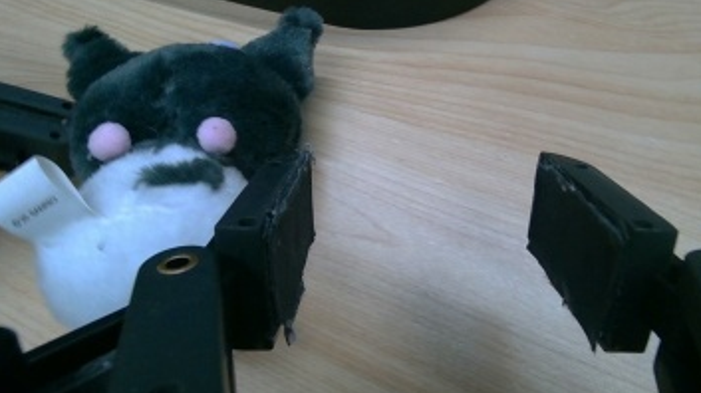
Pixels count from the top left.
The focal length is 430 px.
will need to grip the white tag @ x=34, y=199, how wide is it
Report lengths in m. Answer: 0.016 m
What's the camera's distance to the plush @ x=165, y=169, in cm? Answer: 10.3 cm
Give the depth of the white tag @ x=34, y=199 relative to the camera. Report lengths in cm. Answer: 8.7 cm
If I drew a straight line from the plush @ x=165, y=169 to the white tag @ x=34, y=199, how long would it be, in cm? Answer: 2.5 cm
